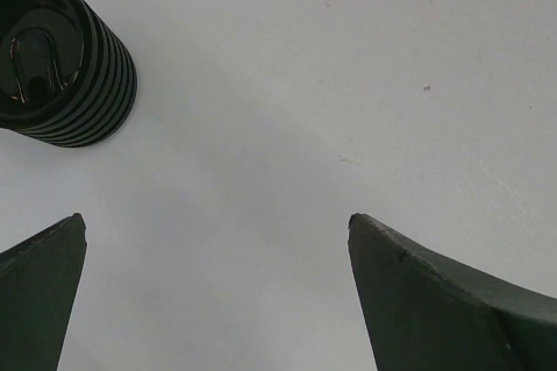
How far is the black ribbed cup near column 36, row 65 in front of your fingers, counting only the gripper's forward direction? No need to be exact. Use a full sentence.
The black ribbed cup near column 36, row 65 lies ahead of the gripper tips, along the gripper axis, by 6 in.
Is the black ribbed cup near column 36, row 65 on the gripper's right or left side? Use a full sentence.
To line up with the black ribbed cup near column 36, row 65, the gripper must shift left.
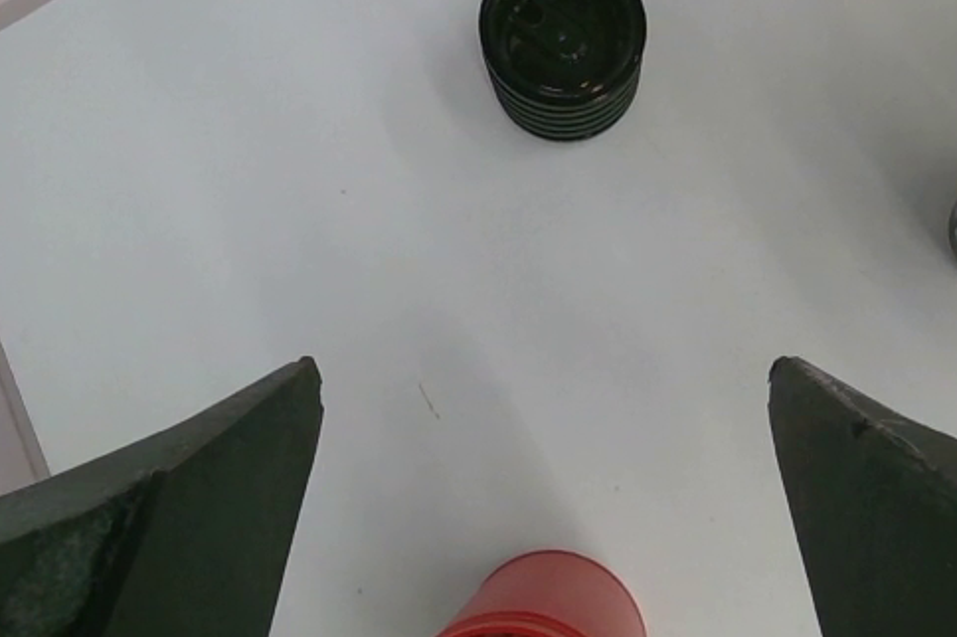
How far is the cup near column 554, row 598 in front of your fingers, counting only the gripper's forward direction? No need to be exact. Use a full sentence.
The cup near column 554, row 598 lies ahead of the gripper tips, along the gripper axis, by 1 in.
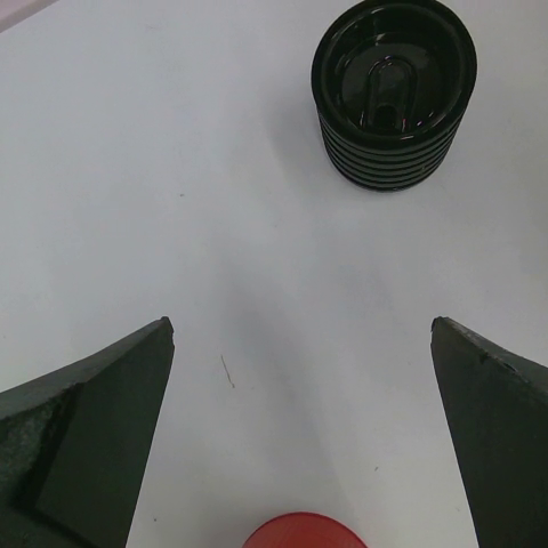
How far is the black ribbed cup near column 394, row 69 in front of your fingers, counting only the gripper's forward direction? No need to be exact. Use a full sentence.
The black ribbed cup near column 394, row 69 lies ahead of the gripper tips, along the gripper axis, by 7 in.
